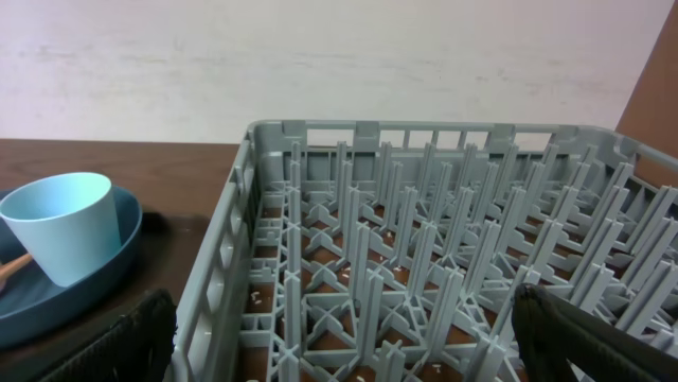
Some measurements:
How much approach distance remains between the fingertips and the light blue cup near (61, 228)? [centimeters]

15.3 cm

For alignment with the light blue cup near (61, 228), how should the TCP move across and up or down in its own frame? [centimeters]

21.2 cm to the left / 6.5 cm down

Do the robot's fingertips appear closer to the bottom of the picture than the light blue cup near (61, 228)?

yes

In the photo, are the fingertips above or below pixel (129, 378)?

above

